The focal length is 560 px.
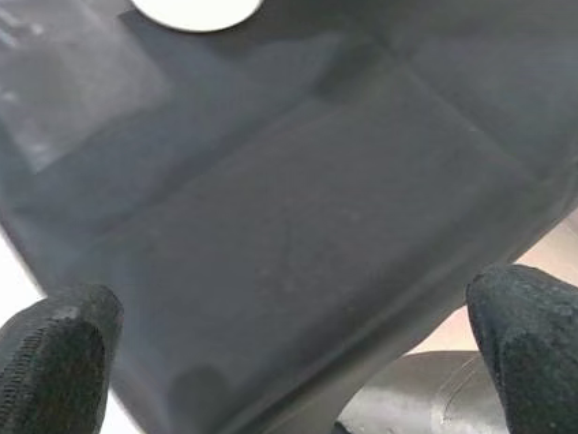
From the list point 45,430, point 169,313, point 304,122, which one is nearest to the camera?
point 45,430

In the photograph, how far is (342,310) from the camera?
21.0cm

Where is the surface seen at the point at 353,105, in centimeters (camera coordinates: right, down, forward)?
(3.1, -5.3, 26.6)

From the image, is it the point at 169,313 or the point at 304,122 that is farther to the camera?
the point at 304,122

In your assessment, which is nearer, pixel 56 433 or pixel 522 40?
pixel 56 433

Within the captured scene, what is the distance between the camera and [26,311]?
0.08 metres

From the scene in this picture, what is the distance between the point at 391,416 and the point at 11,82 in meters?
0.34

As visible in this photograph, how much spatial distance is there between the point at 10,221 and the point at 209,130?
9.0 cm

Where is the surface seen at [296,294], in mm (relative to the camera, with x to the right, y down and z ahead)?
(3, 29, 211)

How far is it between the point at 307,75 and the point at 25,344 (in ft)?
0.73

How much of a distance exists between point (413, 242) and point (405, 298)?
0.98 inches

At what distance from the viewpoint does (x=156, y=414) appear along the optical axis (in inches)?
7.22

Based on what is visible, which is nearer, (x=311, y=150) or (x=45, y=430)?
(x=45, y=430)

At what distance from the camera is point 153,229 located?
0.21 metres

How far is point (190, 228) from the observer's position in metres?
0.22

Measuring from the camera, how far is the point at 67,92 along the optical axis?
246 mm

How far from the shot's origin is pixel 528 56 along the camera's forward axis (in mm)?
305

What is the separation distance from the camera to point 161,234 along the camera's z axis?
215 millimetres

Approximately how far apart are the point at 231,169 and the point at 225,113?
0.03m

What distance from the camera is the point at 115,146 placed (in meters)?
0.23

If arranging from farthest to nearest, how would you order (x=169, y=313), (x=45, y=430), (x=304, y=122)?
(x=304, y=122) > (x=169, y=313) > (x=45, y=430)

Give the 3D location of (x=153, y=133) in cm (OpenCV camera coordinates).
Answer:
(-5.9, -3.7, 24.0)

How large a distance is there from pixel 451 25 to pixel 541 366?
0.883 ft
